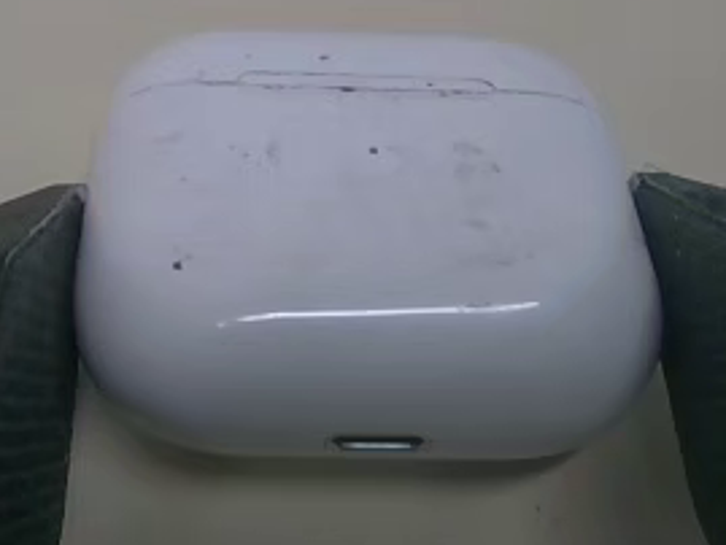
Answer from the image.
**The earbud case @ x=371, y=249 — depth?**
0.086 m

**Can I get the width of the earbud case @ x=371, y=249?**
0.048 m

